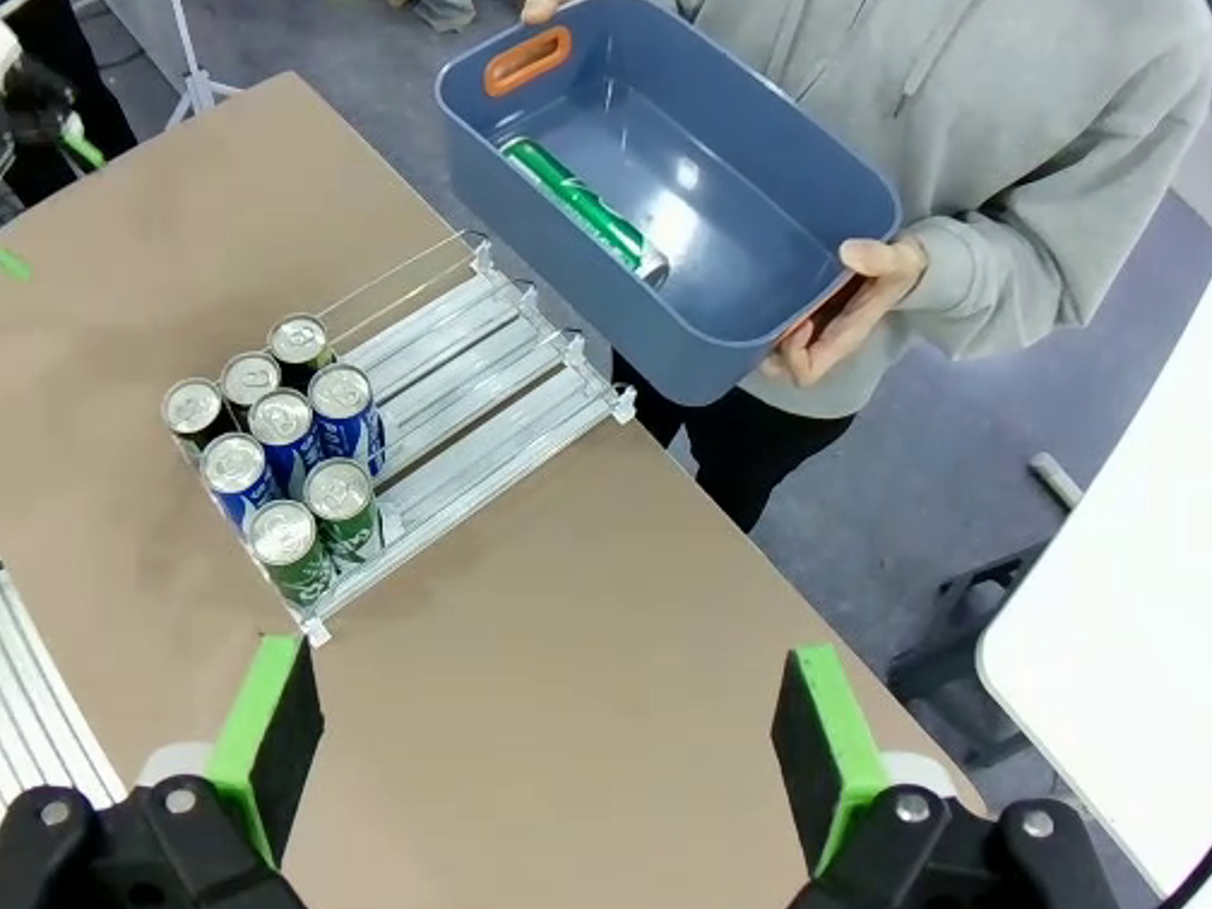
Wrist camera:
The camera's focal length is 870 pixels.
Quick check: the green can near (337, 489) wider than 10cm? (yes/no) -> no
